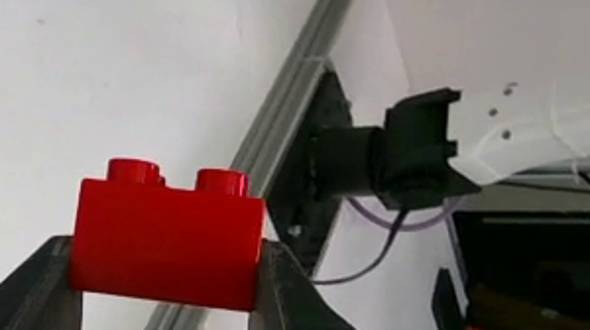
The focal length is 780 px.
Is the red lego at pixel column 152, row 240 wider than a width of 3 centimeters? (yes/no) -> No
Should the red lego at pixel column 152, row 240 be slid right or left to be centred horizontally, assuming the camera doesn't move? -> Right
